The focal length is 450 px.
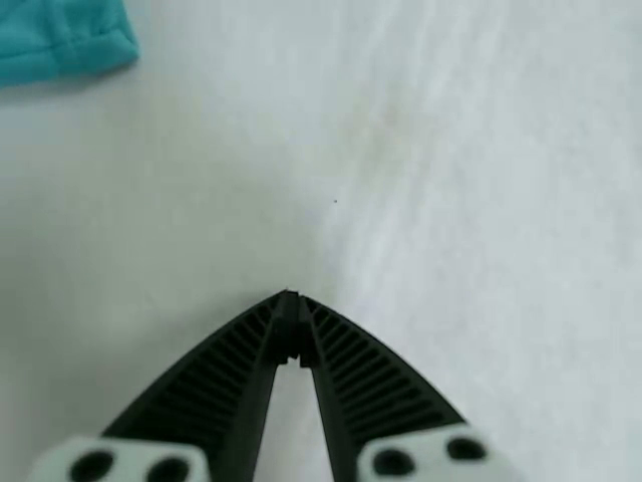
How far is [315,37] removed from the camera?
125mm

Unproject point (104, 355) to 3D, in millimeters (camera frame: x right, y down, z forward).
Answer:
(-68, 36, 143)

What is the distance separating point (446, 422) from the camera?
0.275 ft

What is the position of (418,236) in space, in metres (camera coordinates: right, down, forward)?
(0.028, -0.001, 0.127)

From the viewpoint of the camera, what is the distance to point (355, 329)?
0.358 feet

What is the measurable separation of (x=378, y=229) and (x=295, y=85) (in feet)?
0.15

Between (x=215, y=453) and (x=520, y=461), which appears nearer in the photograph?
(x=215, y=453)

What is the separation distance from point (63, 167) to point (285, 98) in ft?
0.23

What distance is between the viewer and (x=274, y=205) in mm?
131

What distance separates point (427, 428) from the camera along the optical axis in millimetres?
83

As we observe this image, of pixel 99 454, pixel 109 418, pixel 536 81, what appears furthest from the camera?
pixel 109 418

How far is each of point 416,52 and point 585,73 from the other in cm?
4.3

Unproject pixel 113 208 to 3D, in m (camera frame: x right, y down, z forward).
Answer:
(-0.063, -0.010, 0.138)

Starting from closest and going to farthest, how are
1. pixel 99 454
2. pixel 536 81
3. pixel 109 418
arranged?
pixel 99 454, pixel 536 81, pixel 109 418

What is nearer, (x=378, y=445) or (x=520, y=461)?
(x=378, y=445)

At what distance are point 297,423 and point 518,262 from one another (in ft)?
0.26

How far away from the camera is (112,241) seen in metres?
0.14

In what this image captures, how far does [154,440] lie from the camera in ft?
0.26

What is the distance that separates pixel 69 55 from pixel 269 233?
0.07 meters

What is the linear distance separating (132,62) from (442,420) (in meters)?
0.12

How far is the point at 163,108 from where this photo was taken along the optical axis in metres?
0.13

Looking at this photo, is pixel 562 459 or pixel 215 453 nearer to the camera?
pixel 215 453

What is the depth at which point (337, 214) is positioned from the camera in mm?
129
